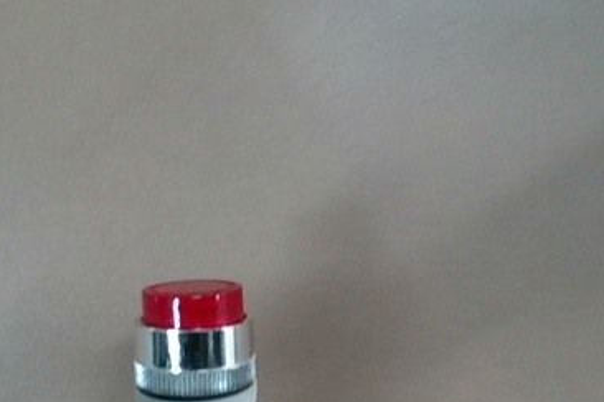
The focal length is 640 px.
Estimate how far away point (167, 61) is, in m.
0.214
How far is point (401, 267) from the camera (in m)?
0.216
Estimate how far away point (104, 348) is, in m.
0.222
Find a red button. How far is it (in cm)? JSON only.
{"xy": [188, 302], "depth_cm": 14.4}
